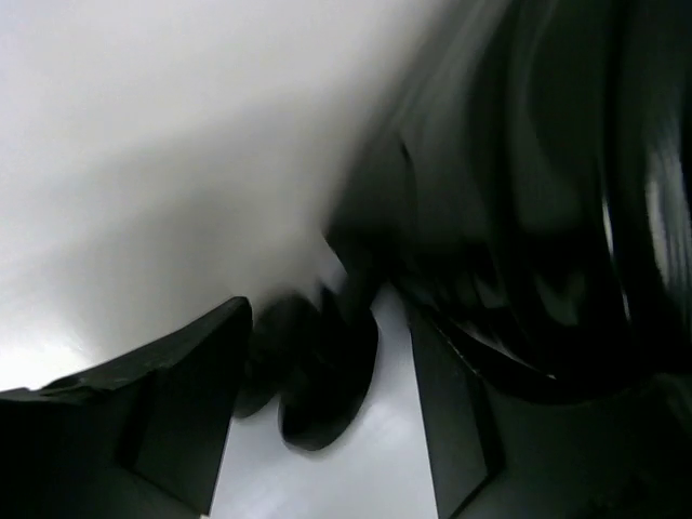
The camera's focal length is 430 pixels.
| camera-to-corner wheel at [324, 378] distance (m) | 0.175 |
| depth excess of the spot at pixel [421, 439] over the spot at pixel [237, 423] (m) | 0.038 |
| distant one of the spot at pixel [347, 396], the spot at pixel [344, 88] | spot at pixel [344, 88] |
| 3D distance between the spot at pixel [205, 427] and the corner wheel at [324, 378] (m) | 0.074 |
| closer: the spot at pixel [181, 23] or the spot at pixel [154, 398] | spot at pixel [154, 398] |
| estimated depth of the spot at pixel [205, 427] (m) | 0.105 |
